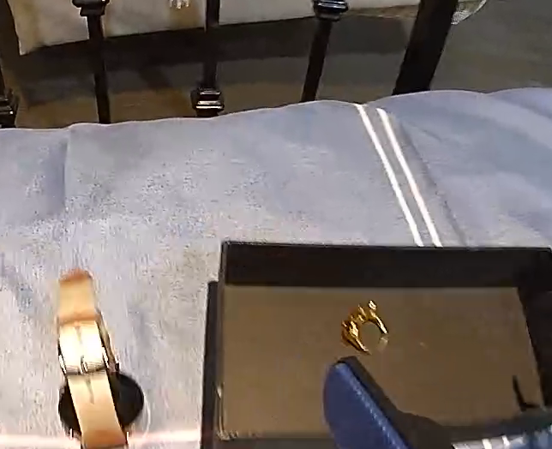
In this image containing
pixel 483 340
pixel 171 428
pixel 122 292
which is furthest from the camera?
pixel 483 340

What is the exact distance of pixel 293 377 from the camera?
256 mm

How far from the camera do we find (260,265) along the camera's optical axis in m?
0.26

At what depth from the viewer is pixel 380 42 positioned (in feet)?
4.54

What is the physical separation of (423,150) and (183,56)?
37.20 inches

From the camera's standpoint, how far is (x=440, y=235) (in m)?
0.32

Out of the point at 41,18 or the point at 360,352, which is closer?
the point at 360,352

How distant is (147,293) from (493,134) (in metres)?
0.28

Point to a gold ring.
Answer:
(360,319)

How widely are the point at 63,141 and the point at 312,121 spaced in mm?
171

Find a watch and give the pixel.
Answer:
(89, 364)

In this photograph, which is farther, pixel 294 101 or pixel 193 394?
pixel 294 101

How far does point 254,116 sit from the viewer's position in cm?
35.8

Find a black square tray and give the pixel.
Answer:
(372, 255)

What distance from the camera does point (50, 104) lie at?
3.409 feet

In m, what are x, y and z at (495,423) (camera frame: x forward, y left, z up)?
(0.219, -0.108, -0.089)

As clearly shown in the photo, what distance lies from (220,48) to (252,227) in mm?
1003

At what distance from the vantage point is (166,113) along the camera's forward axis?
1.07 metres

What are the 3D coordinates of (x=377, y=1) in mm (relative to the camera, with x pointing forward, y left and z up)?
(956, -221, 422)

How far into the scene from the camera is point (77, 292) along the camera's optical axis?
0.709 feet
